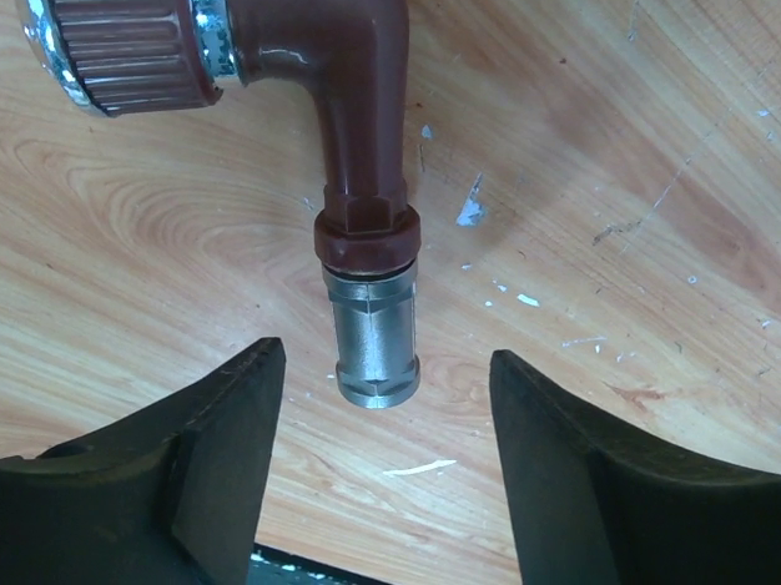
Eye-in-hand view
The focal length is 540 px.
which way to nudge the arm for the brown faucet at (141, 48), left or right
left
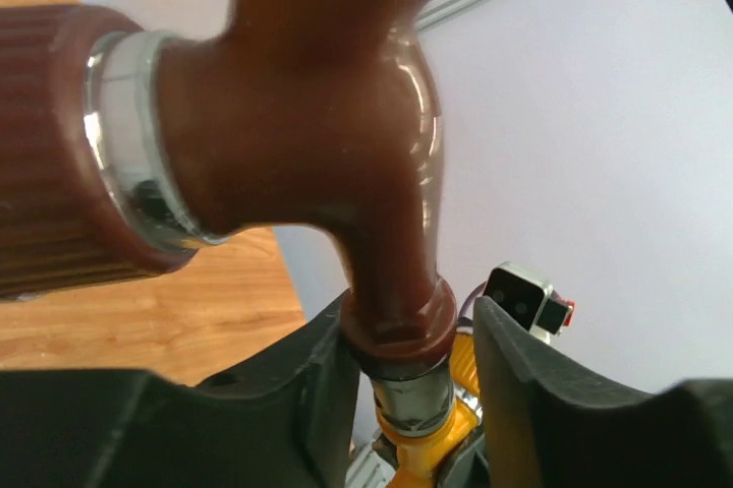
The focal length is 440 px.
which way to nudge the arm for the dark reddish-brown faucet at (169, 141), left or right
left
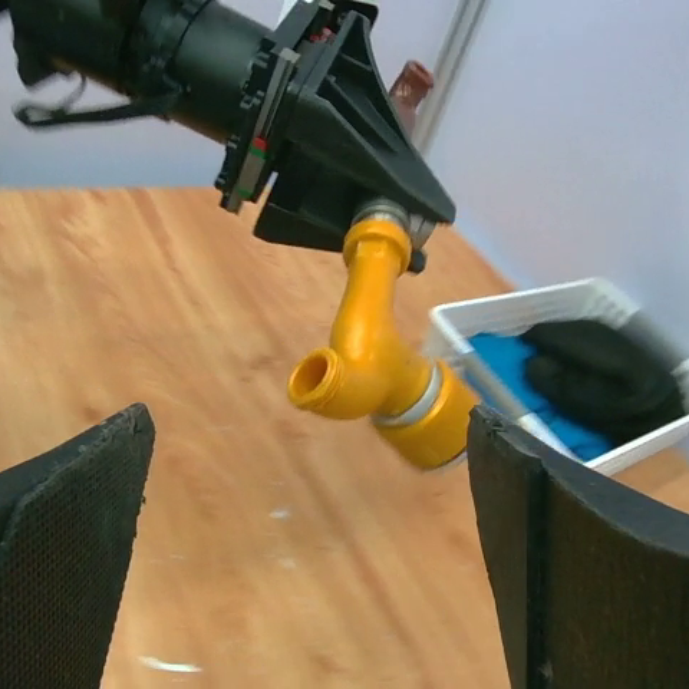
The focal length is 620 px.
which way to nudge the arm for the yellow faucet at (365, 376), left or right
right
